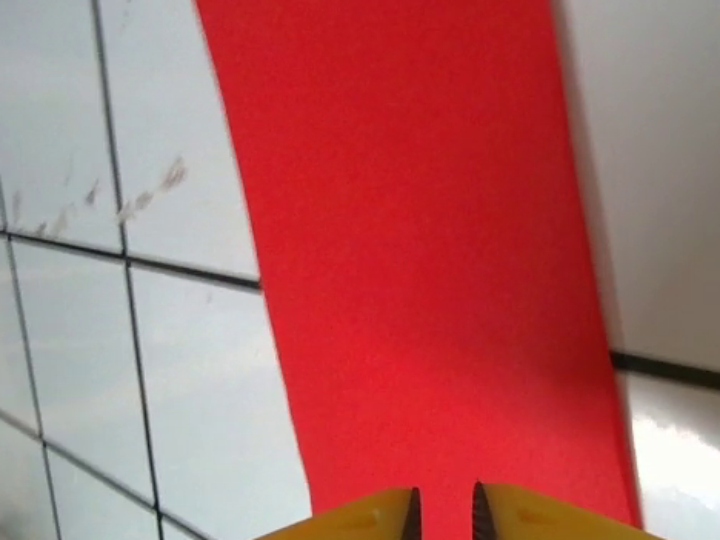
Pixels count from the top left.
The straight-line distance between the gripper tips and the red sheet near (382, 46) is 3.8 inches.
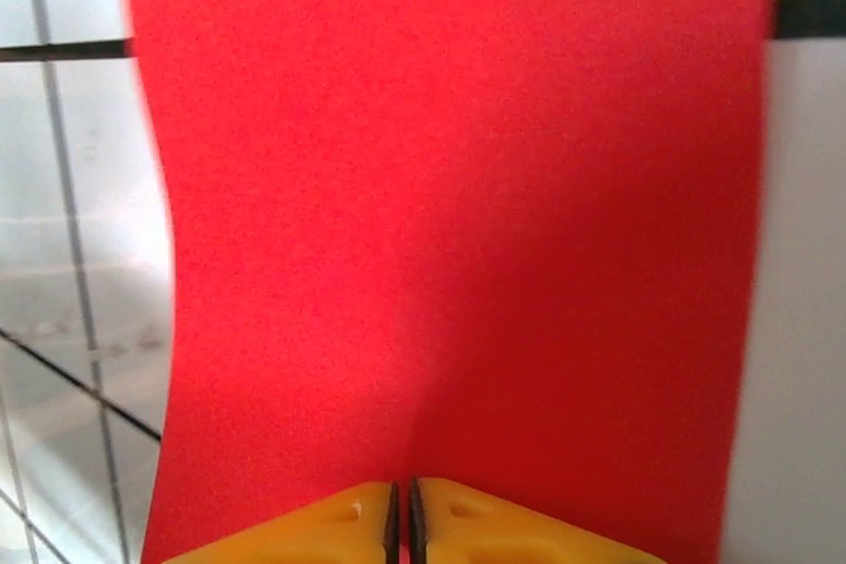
The straight-line distance between the gripper tips and the red sheet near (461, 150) is 2.2 inches.
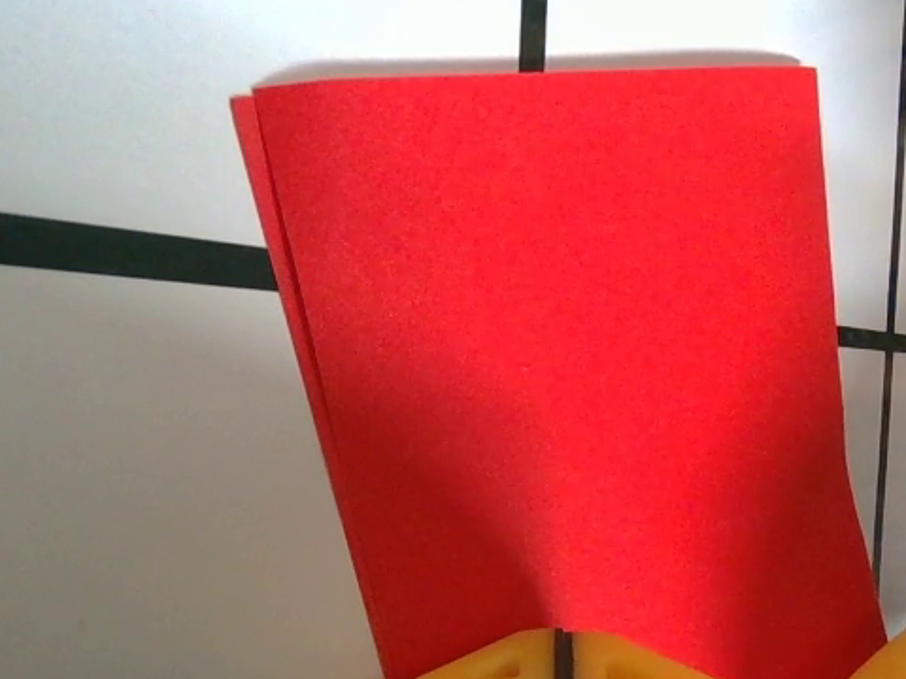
The straight-line distance between the gripper tips and the red paper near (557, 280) is 1.9 inches.
